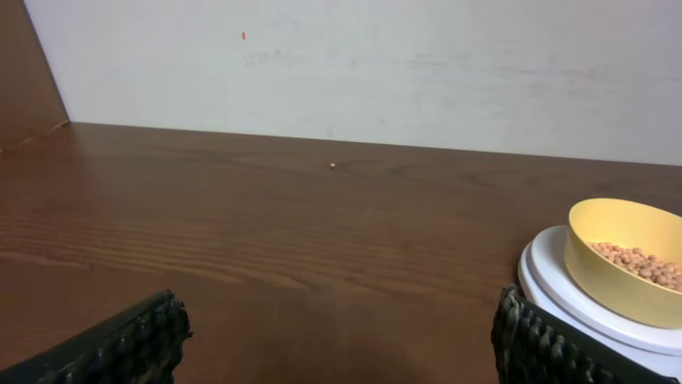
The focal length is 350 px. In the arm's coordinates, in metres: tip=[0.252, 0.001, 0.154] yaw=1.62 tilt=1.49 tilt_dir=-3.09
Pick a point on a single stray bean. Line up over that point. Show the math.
Single stray bean: at (333, 165)
Spot straight below the gripper: below the image
Error right in the image ≈ -0.012 m
Error up in the image ≈ 0.411 m
Image right, in the arm's axes = (cos(yaw), sin(yaw)) = (cos(1.62), sin(1.62)) = (-0.049, 0.999)
Image up, in the arm's axes = (-sin(yaw), cos(yaw)) = (-0.999, -0.049)
Move = error right × image right + error up × image up = -0.012 × (-0.049, 0.999) + 0.411 × (-0.999, -0.049) = (-0.410, -0.032) m
New position = tip + move = (0.252, 0.001) + (-0.410, -0.032) = (-0.158, -0.031) m
Distance to move = √((-0.410)² + (-0.032)²) = 0.411 m
Lined up to begin with (within 0.02 m)? 0.411 ≥ 0.02, so no
